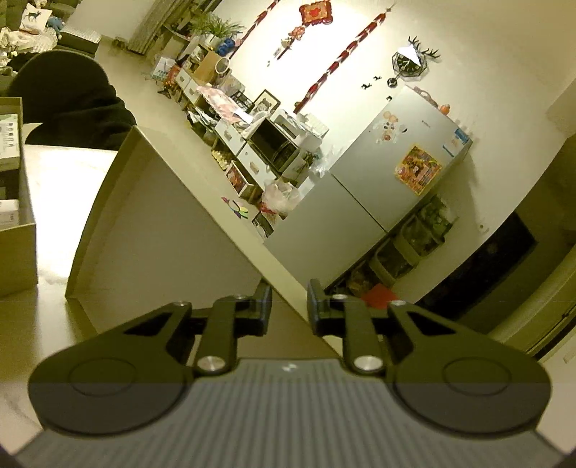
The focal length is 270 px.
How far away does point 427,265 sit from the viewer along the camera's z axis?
155.2 cm

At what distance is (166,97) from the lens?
304.6cm

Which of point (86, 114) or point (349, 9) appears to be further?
point (349, 9)

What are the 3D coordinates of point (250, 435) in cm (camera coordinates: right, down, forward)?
(-0.8, 4.0, 3.8)

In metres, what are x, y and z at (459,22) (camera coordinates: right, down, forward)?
(1.294, -1.533, 1.295)

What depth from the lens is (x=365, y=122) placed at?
5.821ft

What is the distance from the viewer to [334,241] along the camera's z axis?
1.400 metres

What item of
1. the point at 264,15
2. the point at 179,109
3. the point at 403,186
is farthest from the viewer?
the point at 179,109

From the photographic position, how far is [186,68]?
2.614m

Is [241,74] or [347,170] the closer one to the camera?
[347,170]

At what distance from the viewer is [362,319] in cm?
8.2

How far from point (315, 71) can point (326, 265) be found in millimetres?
1587

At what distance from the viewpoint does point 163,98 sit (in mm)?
2947

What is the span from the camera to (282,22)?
2.131m

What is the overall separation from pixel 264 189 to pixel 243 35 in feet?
6.291

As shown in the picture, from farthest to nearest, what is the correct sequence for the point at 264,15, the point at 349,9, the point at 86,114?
the point at 264,15 > the point at 349,9 > the point at 86,114

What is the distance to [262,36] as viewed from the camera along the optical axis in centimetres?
225.2

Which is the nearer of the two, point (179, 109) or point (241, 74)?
point (241, 74)

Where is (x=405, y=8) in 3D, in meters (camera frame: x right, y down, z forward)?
(0.946, -1.751, 1.506)

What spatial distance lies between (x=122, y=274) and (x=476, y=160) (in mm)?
1830

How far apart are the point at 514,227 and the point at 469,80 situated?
3.559ft

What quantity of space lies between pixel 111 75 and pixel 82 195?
335.4cm

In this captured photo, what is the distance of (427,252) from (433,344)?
1.553 meters
